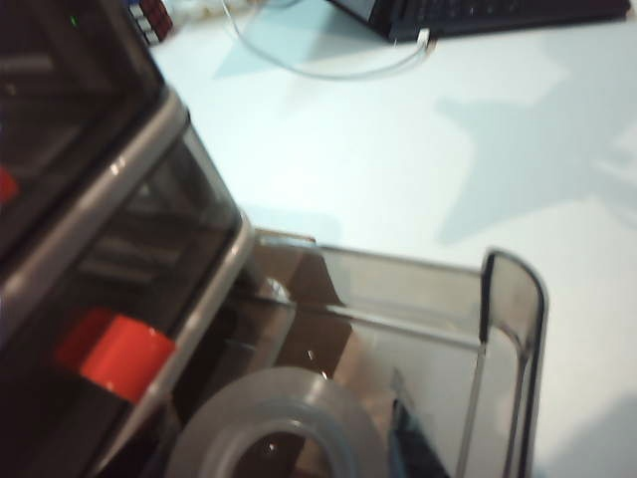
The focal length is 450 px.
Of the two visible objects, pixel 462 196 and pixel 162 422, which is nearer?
pixel 162 422

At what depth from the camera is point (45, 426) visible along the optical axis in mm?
101

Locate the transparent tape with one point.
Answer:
(274,423)

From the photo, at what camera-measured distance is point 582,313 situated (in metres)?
0.254

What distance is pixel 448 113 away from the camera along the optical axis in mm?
394

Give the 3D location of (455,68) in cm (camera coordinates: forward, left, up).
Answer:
(43.2, -12.2, 16.4)

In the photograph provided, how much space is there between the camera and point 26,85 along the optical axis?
3.55 inches

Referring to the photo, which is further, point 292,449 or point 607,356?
point 607,356

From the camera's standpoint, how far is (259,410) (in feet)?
0.362

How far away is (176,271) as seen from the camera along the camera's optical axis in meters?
0.135

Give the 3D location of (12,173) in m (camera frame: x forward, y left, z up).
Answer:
(0.090, 0.062, 0.013)

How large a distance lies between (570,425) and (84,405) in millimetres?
216

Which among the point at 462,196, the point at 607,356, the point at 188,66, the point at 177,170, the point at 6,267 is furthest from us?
the point at 188,66

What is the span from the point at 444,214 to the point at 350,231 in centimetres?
6.9

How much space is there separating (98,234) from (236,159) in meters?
0.338

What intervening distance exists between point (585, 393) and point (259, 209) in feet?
0.862

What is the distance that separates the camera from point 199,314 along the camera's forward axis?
0.141 m

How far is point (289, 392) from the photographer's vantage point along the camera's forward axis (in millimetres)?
112
